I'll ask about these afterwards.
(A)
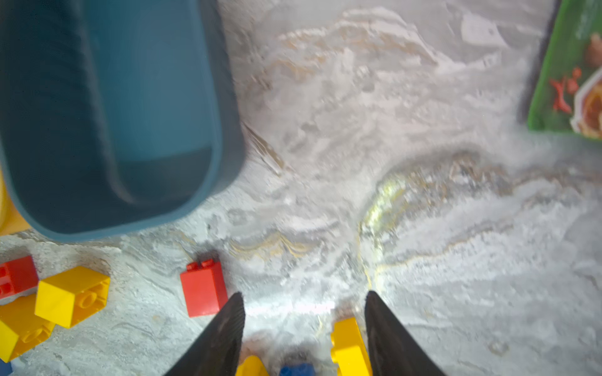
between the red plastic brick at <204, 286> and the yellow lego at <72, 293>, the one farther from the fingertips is the yellow lego.
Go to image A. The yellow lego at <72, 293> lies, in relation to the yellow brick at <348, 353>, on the left side of it in the image.
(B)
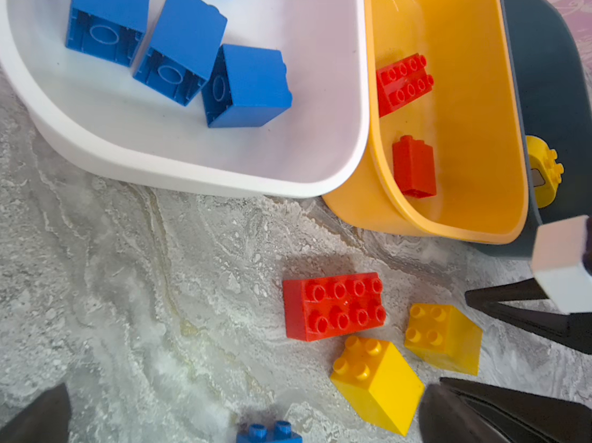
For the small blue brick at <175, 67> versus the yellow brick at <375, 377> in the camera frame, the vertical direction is up.
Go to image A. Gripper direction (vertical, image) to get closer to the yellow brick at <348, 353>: down.
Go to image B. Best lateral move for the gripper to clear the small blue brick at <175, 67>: right.
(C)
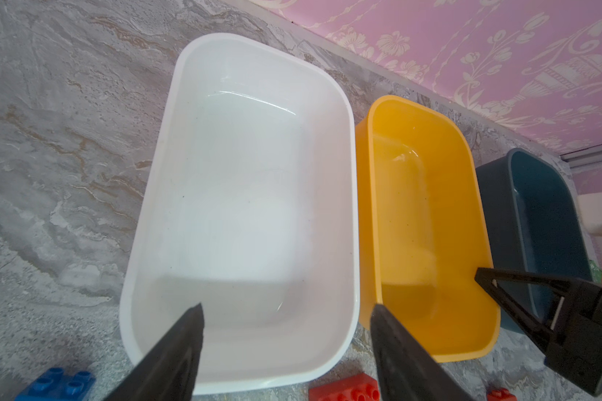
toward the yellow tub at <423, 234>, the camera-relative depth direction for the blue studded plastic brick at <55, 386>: farther
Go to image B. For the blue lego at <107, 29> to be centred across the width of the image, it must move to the right.
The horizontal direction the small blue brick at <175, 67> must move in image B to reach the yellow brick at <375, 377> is right.
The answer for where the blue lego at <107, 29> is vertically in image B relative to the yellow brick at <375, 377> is up.
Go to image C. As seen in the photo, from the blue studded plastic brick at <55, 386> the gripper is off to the right.
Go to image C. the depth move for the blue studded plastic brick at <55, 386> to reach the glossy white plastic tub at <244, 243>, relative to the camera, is farther
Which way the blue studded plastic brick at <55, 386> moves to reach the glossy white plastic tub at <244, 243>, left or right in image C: right.
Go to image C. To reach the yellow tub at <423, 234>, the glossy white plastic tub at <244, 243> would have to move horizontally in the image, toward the right.
